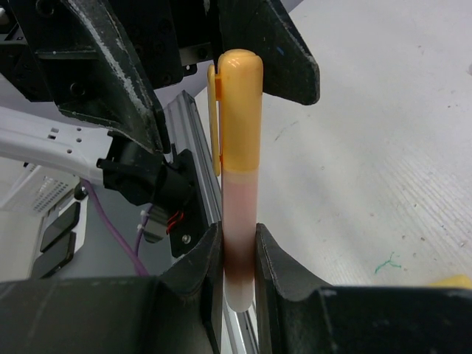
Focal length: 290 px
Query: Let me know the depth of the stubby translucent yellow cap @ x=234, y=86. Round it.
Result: 9 centimetres.
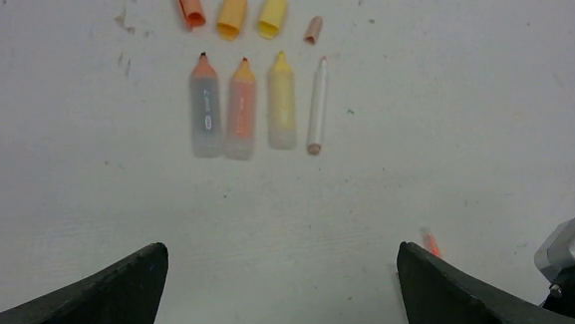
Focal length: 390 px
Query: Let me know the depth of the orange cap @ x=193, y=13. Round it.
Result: 37 centimetres.
